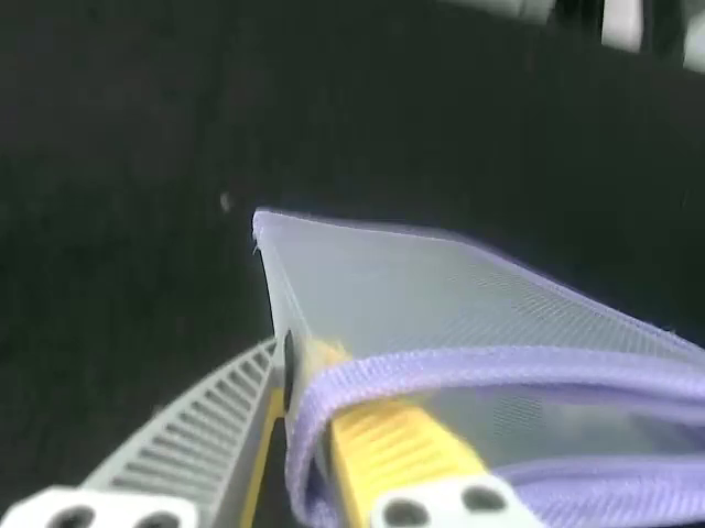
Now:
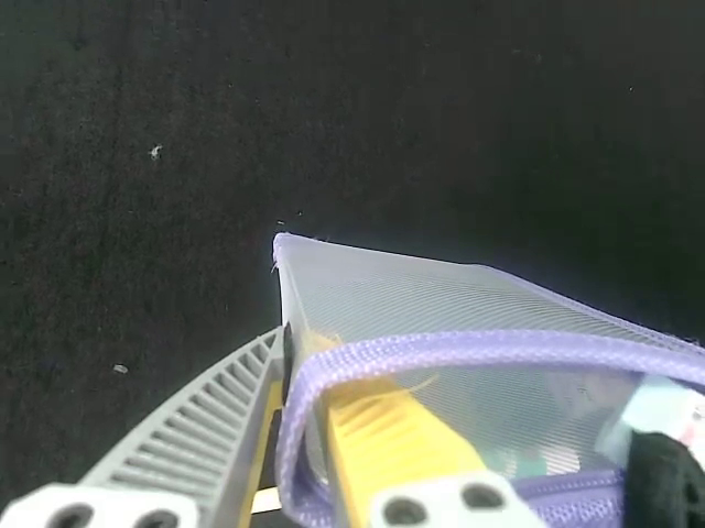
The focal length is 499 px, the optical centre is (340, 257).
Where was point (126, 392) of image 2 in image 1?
hidden
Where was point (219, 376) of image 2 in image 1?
on the gripper
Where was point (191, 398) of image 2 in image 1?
on the gripper
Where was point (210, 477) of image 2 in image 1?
on the gripper
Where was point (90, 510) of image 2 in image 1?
on the gripper
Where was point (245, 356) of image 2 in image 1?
on the gripper
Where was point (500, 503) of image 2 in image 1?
on the gripper
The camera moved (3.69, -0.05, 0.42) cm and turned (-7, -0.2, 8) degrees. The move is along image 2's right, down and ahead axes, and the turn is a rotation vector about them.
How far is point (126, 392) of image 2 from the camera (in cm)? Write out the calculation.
In image 1: hidden, so can't triangulate
Depth by eye ≈ 28.9 cm
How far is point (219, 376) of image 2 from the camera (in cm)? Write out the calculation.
In image 1: it moves with the camera, so can't triangulate
Depth by eye ≈ 10.9 cm
